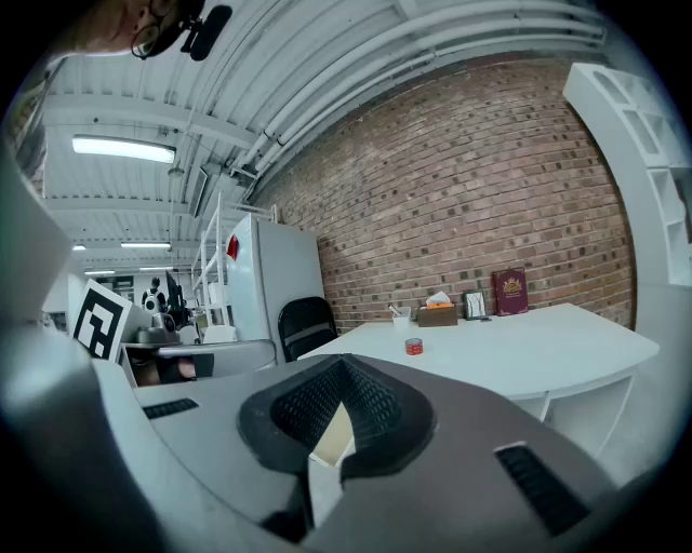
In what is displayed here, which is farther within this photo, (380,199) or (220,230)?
(220,230)

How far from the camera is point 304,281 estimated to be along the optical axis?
1126mm

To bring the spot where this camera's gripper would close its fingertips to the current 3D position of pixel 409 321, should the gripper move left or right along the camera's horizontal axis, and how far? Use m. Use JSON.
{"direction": "right", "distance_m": 0.364}

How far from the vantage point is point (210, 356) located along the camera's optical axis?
9.2cm

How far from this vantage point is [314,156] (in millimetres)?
1419

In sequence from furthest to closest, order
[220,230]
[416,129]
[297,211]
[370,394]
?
[297,211] → [220,230] → [416,129] → [370,394]

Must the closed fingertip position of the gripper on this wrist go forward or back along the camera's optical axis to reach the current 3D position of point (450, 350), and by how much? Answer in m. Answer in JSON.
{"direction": "forward", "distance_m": 0.389}

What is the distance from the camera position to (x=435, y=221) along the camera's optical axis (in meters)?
0.854

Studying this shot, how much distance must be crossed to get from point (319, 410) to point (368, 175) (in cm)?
129.9

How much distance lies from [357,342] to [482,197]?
1.022 metres

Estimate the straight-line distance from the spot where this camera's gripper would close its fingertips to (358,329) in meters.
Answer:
0.940

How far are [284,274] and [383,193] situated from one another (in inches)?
33.20

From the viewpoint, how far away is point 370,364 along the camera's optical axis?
0.090m

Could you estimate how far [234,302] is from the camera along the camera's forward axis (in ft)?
3.516

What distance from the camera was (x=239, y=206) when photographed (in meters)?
1.492

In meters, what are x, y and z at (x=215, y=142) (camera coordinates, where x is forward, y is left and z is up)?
(1.340, 1.559, 1.590)

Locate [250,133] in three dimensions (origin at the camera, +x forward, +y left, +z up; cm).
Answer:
(137.1, 108.0, 160.2)

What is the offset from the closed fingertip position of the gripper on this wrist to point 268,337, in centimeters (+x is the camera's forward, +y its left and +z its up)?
(73.5, 42.3, -30.8)

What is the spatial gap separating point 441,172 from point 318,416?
1.156 meters

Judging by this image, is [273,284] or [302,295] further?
[302,295]

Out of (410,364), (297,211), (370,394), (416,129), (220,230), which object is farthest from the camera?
(297,211)

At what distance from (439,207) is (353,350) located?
2.931ft

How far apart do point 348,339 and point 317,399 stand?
0.808 metres

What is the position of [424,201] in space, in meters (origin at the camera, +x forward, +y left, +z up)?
(0.880, -0.474, 0.432)

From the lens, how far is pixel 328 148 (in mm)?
1308

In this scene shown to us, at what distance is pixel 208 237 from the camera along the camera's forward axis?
1701 mm
